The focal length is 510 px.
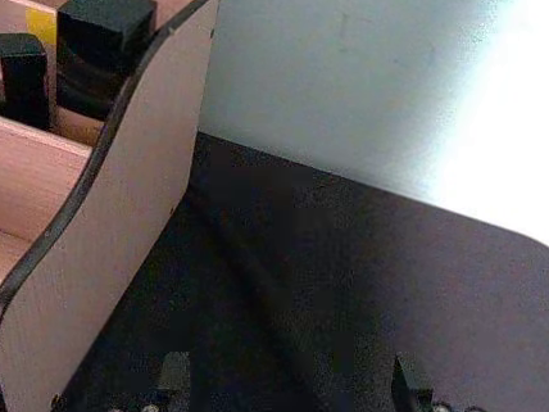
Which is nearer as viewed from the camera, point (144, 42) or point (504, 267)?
point (144, 42)

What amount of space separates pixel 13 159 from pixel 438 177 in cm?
31.7

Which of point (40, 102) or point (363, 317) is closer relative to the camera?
point (40, 102)

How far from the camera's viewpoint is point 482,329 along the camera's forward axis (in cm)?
31.6

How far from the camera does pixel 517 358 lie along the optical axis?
30.5 centimetres

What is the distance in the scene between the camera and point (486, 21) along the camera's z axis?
0.33m

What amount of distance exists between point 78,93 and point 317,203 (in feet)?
0.67

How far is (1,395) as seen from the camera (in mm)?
164

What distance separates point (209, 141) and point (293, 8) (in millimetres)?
117

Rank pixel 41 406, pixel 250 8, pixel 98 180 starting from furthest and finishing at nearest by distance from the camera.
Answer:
pixel 250 8, pixel 41 406, pixel 98 180

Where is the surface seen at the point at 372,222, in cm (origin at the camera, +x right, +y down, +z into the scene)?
(7.1, 1.2, 36.5)

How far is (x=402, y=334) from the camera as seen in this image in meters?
0.30

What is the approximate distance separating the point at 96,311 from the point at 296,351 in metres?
0.10

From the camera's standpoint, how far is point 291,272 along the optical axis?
309 mm

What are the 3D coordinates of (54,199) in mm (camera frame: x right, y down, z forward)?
(-90, -3, 206)

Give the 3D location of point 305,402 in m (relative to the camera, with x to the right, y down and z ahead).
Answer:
(0.016, 0.097, 0.249)

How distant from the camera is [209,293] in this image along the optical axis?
0.28m

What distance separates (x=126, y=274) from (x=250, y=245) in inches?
3.27

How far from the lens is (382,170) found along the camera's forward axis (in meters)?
0.41

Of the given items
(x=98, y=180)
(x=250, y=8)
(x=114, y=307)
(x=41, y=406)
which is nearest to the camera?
(x=98, y=180)

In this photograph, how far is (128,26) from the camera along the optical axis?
183mm

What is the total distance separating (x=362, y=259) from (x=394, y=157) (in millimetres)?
109

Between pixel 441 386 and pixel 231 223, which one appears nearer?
pixel 441 386
